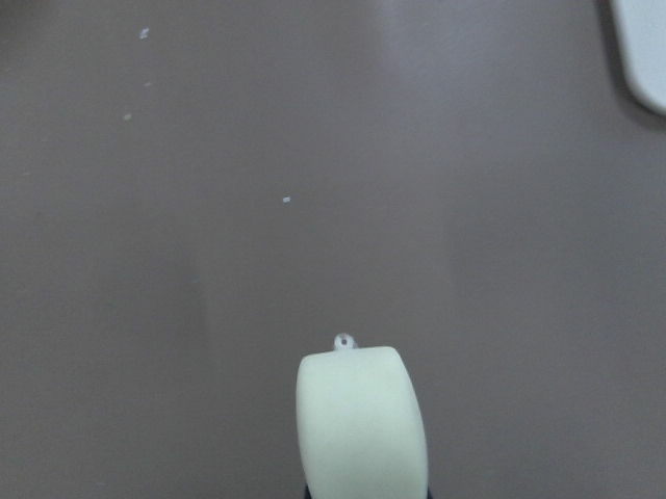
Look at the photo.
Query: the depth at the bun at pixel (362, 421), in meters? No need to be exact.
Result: 0.12 meters.
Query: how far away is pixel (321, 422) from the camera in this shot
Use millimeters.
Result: 124 millimeters.
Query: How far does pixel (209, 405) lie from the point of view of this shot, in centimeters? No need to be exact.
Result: 27 centimeters.
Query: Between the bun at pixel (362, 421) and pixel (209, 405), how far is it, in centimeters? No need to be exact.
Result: 17 centimeters.
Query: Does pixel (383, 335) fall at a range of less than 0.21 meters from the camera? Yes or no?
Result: No.
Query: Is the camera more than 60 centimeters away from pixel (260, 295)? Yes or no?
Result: No.
